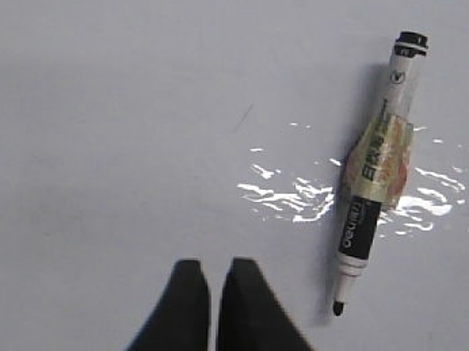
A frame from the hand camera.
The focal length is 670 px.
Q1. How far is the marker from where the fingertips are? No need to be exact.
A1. It's 0.20m.

